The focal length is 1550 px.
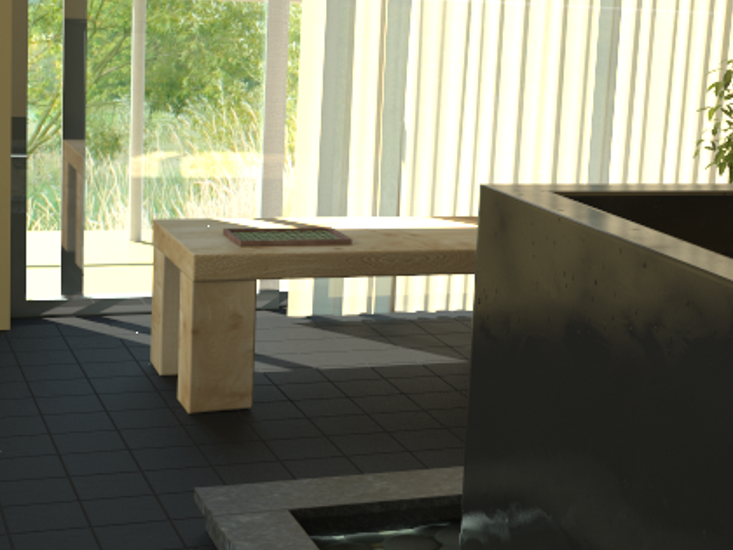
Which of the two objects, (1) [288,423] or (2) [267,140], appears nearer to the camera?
(1) [288,423]

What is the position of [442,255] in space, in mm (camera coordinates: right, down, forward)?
(197, -50, 4003)

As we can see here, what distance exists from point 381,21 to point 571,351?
256 cm

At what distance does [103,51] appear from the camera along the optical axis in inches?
187

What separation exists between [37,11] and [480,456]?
2502 millimetres

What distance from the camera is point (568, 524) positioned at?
2410 mm

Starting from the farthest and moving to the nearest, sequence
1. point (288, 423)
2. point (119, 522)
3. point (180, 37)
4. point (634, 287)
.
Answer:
1. point (180, 37)
2. point (288, 423)
3. point (119, 522)
4. point (634, 287)

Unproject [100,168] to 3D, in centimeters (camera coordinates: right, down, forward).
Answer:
(-81, -33, 481)

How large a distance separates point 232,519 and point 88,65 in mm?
2173

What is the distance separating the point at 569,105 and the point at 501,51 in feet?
0.99

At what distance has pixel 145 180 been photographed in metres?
4.86

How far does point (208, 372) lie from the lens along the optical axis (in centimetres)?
387

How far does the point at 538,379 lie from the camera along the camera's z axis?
2.50 meters

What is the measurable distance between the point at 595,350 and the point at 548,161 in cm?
282

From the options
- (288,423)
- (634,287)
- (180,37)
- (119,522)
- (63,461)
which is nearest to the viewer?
(634,287)

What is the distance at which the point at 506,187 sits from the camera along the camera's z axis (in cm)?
268

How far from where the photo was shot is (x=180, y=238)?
158 inches

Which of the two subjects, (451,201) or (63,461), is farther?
(451,201)

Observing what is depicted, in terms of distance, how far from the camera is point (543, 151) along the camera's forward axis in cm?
504

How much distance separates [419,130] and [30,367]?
4.66 feet

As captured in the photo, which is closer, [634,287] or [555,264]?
[634,287]

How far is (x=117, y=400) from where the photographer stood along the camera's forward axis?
3970 mm

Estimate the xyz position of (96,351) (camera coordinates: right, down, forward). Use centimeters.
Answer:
(-75, 21, 444)
